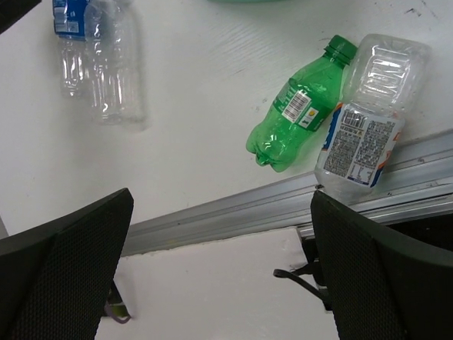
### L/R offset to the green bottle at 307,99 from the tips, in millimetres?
81 mm right

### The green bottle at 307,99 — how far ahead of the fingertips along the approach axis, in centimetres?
16.1 cm

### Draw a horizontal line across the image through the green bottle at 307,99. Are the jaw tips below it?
yes

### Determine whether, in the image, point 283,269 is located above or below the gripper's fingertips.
below

